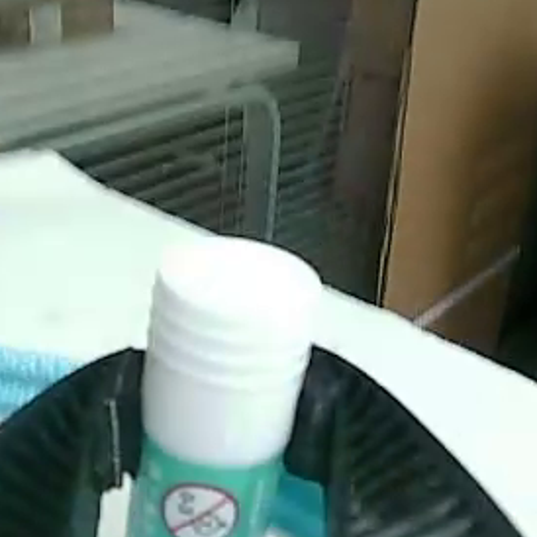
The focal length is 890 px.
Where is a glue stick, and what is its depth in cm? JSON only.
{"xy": [236, 302], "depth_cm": 11.6}
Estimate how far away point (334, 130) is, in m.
1.160
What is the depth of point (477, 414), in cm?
46.9
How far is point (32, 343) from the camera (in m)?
0.514
